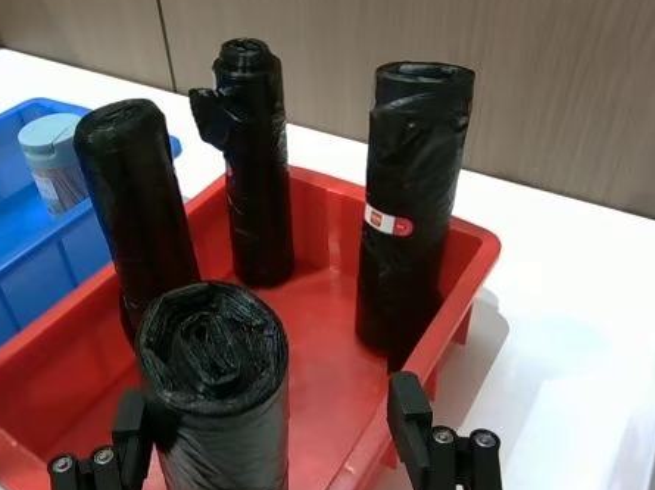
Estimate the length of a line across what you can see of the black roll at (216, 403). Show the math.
Real span ~ 3.9 cm
Endpoints: (151, 417), (287, 388)
Apparent span = sqrt((287 - 151)**2 + (417 - 388)**2) = 139 px
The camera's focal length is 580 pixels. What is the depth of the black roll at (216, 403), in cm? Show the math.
Distance from the camera = focal length * real span / apparent span = 580 * 3.9 / 139 = 16.3 cm
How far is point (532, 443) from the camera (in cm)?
29.6
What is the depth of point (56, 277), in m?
0.369
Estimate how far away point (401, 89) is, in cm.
26.2
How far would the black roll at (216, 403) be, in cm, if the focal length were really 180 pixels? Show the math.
Distance from the camera = focal length * real span / apparent span = 180 * 3.9 / 139 = 5.1 cm
